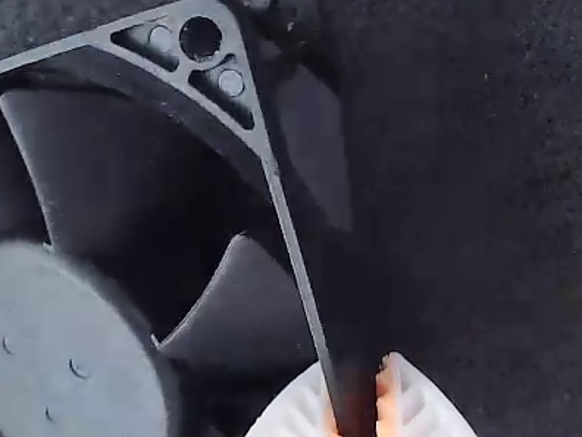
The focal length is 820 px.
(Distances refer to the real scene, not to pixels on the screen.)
<question>Quick check: how far is the spot at column 428, row 322 from the spot at column 115, row 121?</question>
<answer>around 0.071 m</answer>
<question>Which has the larger distance to the camera, the spot at column 80, row 121 or the spot at column 573, row 265?</question>
<answer>the spot at column 573, row 265</answer>
<question>How far away does the spot at column 118, row 218 sit from the point where this was shot?</question>
<answer>around 0.127 m</answer>
<question>Next, the distance between the spot at column 118, row 218 and the spot at column 80, row 121.</question>
<answer>around 0.017 m</answer>
<question>Which is the closer of the two, the spot at column 428, row 322 or the spot at column 58, row 268?</question>
<answer>the spot at column 58, row 268</answer>
<question>Measure the spot at column 573, row 265 to the spot at column 58, row 268, straight line.</question>
<answer>around 0.093 m</answer>
<question>Would you say the spot at column 115, row 121 sits under 0.08 m away from the camera? (Y/N)</question>
<answer>N</answer>
<question>Distance of the spot at column 125, row 227 from camera < 0.08 m? (Y/N)</question>
<answer>N</answer>
